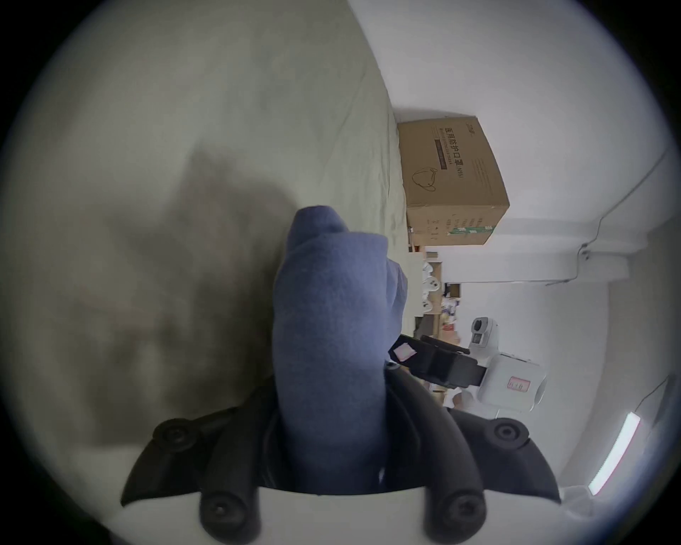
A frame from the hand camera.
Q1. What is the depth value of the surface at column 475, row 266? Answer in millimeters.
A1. Looks like 2631 mm.

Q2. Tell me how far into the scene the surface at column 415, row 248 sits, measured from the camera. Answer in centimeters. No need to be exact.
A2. Somewhere near 132 cm.

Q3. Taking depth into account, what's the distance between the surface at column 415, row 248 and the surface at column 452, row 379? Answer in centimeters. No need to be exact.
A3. Best guess: 124 cm.

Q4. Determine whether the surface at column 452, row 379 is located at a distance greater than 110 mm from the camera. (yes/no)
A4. yes

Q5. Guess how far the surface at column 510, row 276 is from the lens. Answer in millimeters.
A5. Its depth is about 2437 mm.

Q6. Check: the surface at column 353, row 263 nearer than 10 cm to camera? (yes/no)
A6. yes

